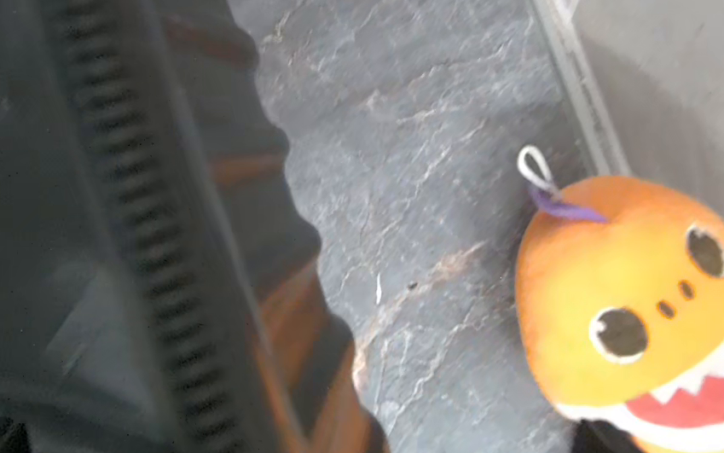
1. How long would a straight line from the spot at pixel 377,26 to the spot at pixel 453,449 be in inches? Roughly is fine.
9 inches
2. Where along the depth axis is the spot at pixel 379,319, counting from the camera in inches? Roughly is fine.
13 inches
3. Tell me the distance from the camera to the spot at pixel 426,440. (Unit: inches) Roughly is fine.
14 inches
4. What's the camera's distance to the spot at pixel 400,175 in inches? Roughly is fine.
14 inches
5. Say the depth of the spot at pixel 453,449. (Unit: inches) Roughly is fine.
14 inches
6. What's the distance to the spot at pixel 377,26 from the camera position in inches? Roughly is fine.
14 inches
7. Please determine how far apart the spot at pixel 342,68 and the spot at pixel 463,71 are. (Unit: inches) Roughly is fine.
3 inches
